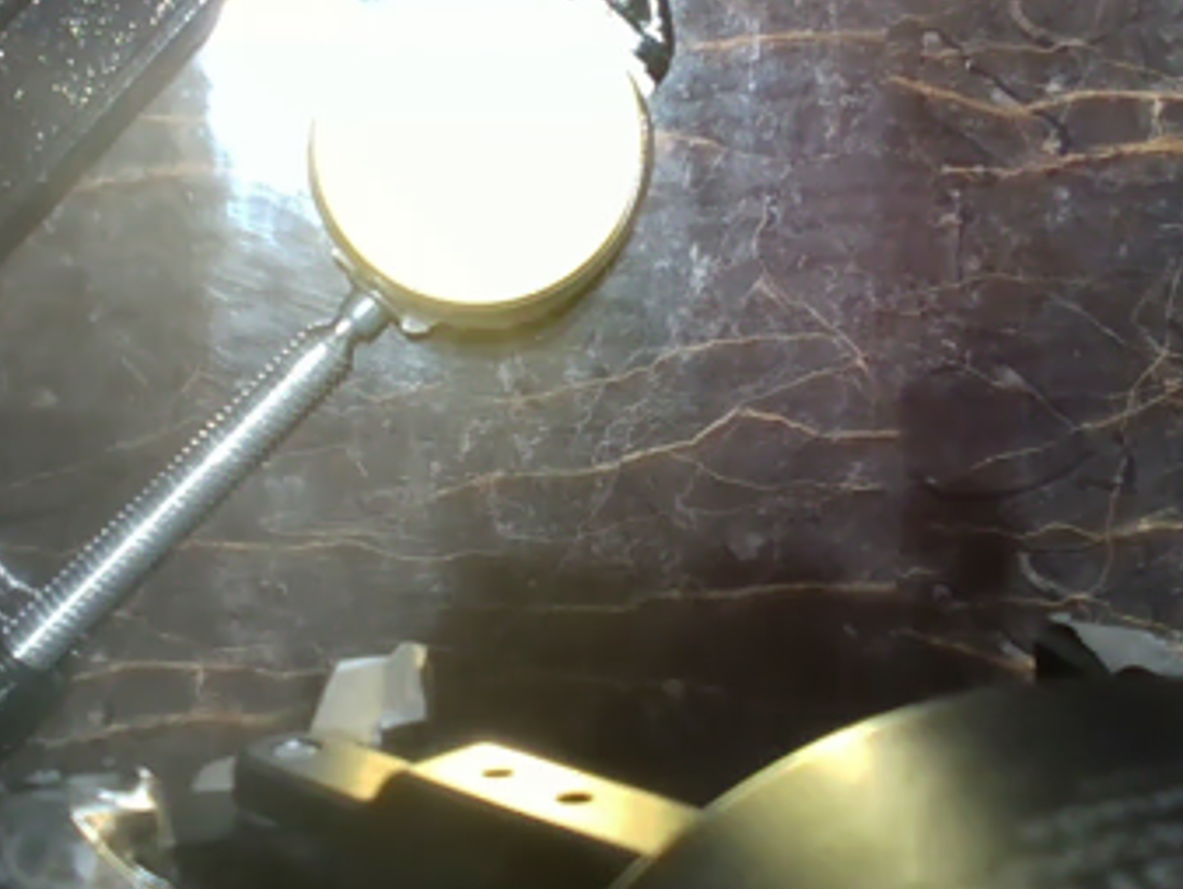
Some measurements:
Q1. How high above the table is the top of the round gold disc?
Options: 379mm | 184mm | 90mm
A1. 90mm

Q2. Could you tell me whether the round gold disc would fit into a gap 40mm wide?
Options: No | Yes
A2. No

